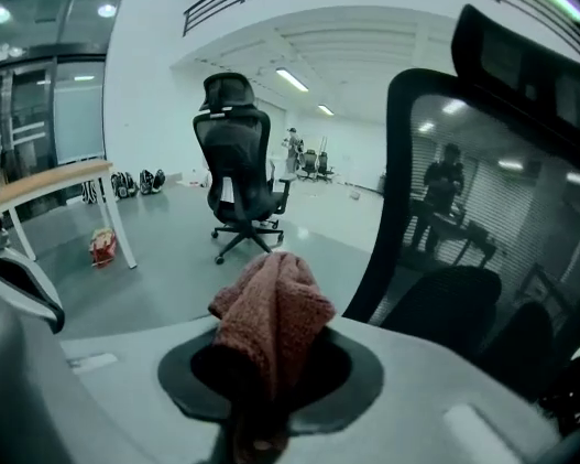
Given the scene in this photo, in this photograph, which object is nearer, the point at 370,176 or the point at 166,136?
the point at 166,136

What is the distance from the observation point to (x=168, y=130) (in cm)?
237.2

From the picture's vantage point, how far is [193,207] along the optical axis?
1.984 m

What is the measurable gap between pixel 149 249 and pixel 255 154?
1186 mm

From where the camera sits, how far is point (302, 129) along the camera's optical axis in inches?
210.61

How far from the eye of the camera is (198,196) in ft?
7.901

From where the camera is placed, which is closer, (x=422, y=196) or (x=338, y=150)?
(x=422, y=196)

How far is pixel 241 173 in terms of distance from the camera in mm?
913

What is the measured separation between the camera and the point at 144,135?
2025 millimetres

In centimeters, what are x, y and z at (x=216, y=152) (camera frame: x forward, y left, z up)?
(86.4, 43.0, 47.0)

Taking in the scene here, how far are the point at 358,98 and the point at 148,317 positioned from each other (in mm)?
5479

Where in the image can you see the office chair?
(493, 197)

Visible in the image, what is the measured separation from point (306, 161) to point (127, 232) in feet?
17.255

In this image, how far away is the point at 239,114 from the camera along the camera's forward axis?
66.5 cm

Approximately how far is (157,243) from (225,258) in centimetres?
66.7

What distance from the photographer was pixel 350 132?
200.83 inches

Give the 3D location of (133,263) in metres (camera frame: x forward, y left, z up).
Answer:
(0.903, 1.124, -0.245)

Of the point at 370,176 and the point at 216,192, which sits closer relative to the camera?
the point at 216,192
